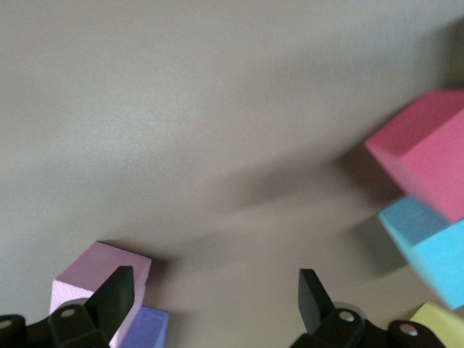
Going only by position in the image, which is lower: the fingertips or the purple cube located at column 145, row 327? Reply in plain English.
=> In the image, the purple cube located at column 145, row 327 appears lower than the fingertips.
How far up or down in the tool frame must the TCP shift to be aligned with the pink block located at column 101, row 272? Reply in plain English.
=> The TCP, moving up or down in the tool frame to center on the pink block located at column 101, row 272, needs to go 2.7 centimetres down.
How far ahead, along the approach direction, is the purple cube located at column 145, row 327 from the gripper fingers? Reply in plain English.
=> The forward offset of the purple cube located at column 145, row 327 from the gripper's fingertips along the gripper's axis is 9.9 centimetres.
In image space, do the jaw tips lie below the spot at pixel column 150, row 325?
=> No.
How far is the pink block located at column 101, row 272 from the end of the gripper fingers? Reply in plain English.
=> Distance from the claw tips to the pink block located at column 101, row 272 is estimated at 13.1 centimetres.
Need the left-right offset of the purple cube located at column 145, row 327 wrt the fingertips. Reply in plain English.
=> Laterally, the purple cube located at column 145, row 327 lies away from the gripper tips by 7.6 centimetres left.
